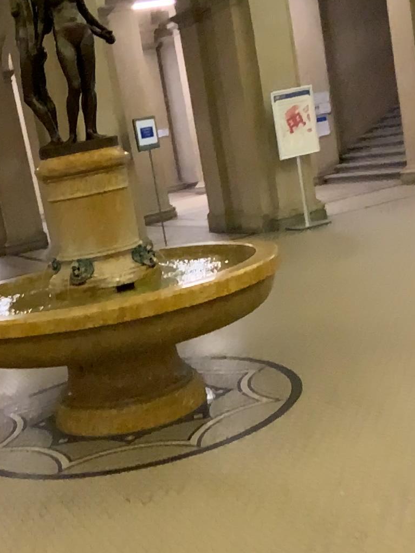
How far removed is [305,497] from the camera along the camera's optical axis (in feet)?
11.2

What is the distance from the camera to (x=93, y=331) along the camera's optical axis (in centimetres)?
391

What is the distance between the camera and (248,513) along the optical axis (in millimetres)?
3358

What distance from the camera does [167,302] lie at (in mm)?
4062

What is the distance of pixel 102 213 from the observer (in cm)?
459

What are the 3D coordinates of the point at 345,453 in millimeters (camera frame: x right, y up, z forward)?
(605, -775, 3811)

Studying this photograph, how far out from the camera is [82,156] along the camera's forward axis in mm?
4543

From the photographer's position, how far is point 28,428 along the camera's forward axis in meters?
4.71

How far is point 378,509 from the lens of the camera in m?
3.22

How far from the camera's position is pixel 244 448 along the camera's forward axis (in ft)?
13.4
